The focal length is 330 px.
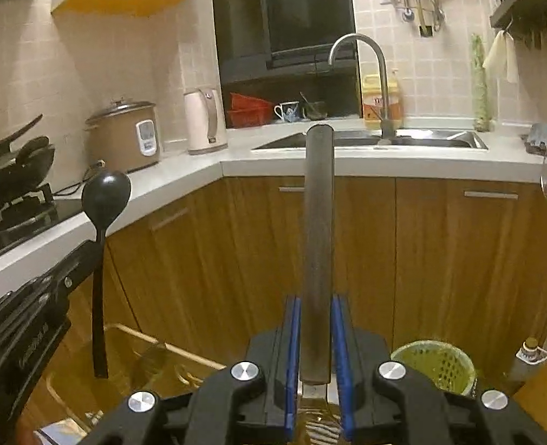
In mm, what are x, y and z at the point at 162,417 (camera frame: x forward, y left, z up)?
(66, 28, -45)

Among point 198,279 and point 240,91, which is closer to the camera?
point 198,279

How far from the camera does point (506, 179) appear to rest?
64.5 cm

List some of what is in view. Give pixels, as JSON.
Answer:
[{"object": "slotted spatula", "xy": [319, 222]}]

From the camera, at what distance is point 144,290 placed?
0.77 m

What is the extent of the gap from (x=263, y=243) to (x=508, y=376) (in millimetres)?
879

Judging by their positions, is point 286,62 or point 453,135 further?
point 286,62

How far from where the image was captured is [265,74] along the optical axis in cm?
146.8

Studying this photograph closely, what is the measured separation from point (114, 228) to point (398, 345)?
90.0cm

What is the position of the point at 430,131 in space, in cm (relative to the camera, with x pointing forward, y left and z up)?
(109.7, -56.9, 33.8)

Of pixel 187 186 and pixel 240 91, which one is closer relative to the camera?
pixel 187 186

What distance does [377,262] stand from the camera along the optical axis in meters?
0.90

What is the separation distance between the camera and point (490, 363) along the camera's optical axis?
2.764 feet

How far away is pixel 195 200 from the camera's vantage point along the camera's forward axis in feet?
3.03

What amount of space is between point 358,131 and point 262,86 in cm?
56.7

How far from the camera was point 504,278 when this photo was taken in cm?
74.3

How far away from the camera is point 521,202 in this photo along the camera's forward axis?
65.1 centimetres

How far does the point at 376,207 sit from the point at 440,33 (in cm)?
80.7
